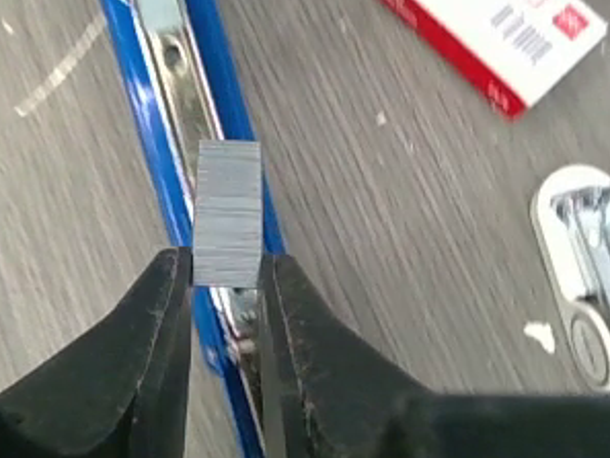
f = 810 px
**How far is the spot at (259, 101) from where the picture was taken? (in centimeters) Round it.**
26 centimetres.

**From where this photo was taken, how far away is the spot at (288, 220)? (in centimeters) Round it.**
26 centimetres.

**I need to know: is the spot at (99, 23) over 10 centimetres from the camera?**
Yes.

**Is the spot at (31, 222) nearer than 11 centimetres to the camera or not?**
No.

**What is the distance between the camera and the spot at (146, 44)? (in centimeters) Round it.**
23 centimetres.

